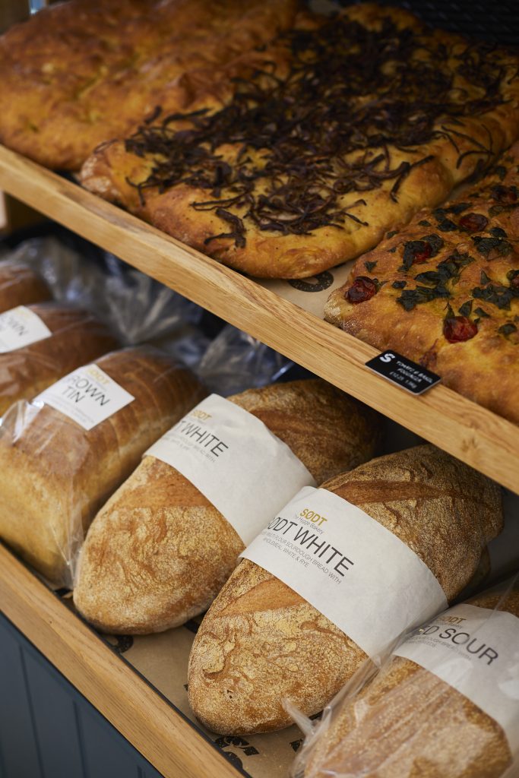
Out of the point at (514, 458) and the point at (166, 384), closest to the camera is the point at (514, 458).
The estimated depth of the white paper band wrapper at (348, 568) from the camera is 37.5 in.
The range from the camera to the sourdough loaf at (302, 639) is 37.3 in.
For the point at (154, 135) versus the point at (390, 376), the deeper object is the point at (154, 135).
